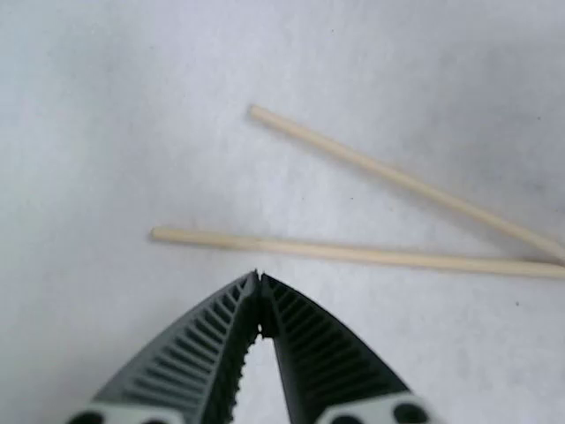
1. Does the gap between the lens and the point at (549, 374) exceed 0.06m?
yes
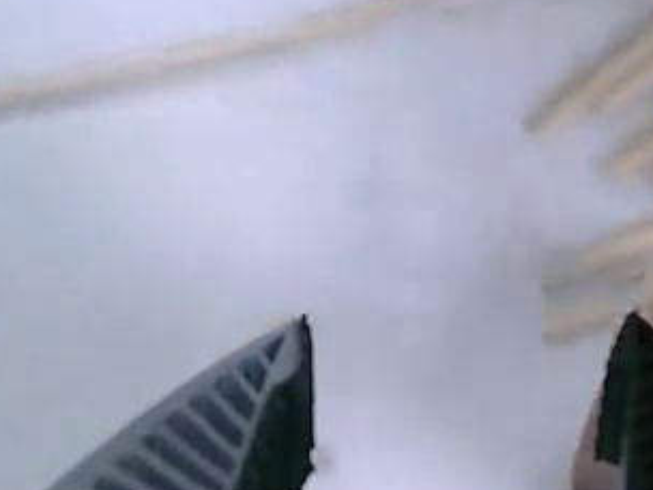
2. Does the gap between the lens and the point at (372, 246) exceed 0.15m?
yes
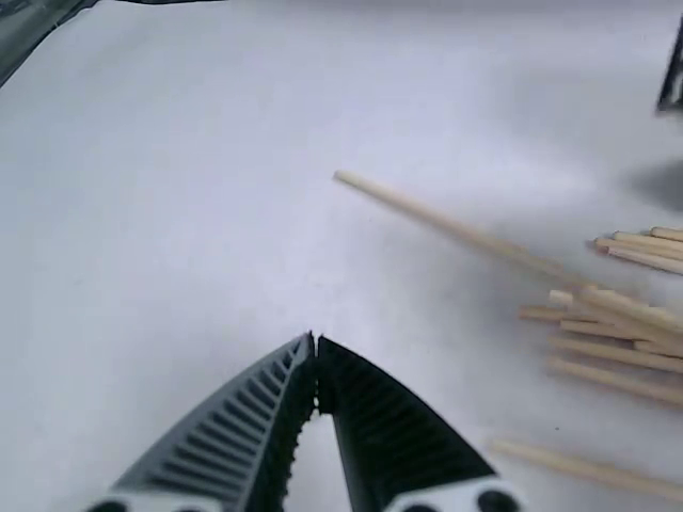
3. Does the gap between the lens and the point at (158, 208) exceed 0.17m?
yes
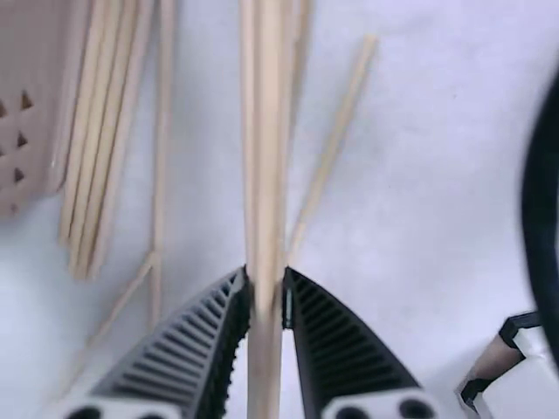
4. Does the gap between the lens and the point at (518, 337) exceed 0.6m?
no
